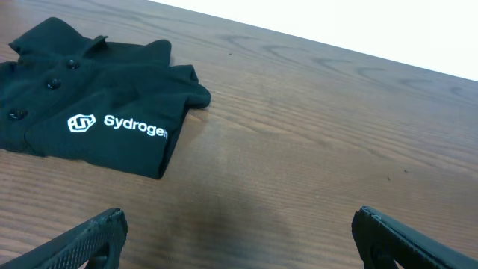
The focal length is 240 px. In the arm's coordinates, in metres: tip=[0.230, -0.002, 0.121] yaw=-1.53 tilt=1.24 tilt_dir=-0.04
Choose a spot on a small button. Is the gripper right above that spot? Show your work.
Small button: pixel (17, 114)
Spot straight below the gripper: below the image
Error right in the image ≈ -0.179 m
Error up in the image ≈ 0.116 m
Image right, in the arm's axes = (cos(yaw), sin(yaw)) = (cos(-1.53), sin(-1.53)) = (0.041, -0.999)
Image up, in the arm's axes = (-sin(yaw), cos(yaw)) = (0.999, 0.041)
Move = error right * image right + error up * image up = -0.179 * (0.041, -0.999) + 0.116 * (0.999, 0.041) = (0.109, 0.184) m
New position = tip + move = (0.230, -0.002) + (0.109, 0.184) = (0.339, 0.182) m
Length of the move = sqrt(0.109^2 + 0.184^2) = 0.214 m
Lined up (within 0.02 m)? 0.214 >= 0.02, so no
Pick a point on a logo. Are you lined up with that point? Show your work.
Logo: pixel (82, 122)
Spot straight below the gripper: below the image
Error right in the image ≈ -0.127 m
Error up in the image ≈ 0.119 m
Image right, in the arm's axes = (cos(yaw), sin(yaw)) = (cos(-1.53), sin(-1.53)) = (0.041, -0.999)
Image up, in the arm's axes = (-sin(yaw), cos(yaw)) = (0.999, 0.041)
Move = error right * image right + error up * image up = -0.127 * (0.041, -0.999) + 0.119 * (0.999, 0.041) = (0.114, 0.132) m
New position = tip + move = (0.230, -0.002) + (0.114, 0.132) = (0.344, 0.130) m
Length of the move = sqrt(0.114^2 + 0.132^2) = 0.174 m
Lined up (within 0.02 m)? 0.174 >= 0.02, so no
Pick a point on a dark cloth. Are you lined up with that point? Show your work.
Dark cloth: pixel (82, 83)
Spot straight below the gripper: below the image
Error right in the image ≈ -0.152 m
Error up in the image ≈ 0.175 m
Image right, in the arm's axes = (cos(yaw), sin(yaw)) = (cos(-1.53), sin(-1.53)) = (0.041, -0.999)
Image up, in the arm's axes = (-sin(yaw), cos(yaw)) = (0.999, 0.041)
Move = error right * image right + error up * image up = -0.152 * (0.041, -0.999) + 0.175 * (0.999, 0.041) = (0.169, 0.159) m
New position = tip + move = (0.230, -0.002) + (0.169, 0.159) = (0.399, 0.157) m
Length of the move = sqrt(0.169^2 + 0.159^2) = 0.232 m
Lined up (within 0.02 m)? 0.232 >= 0.02, so no
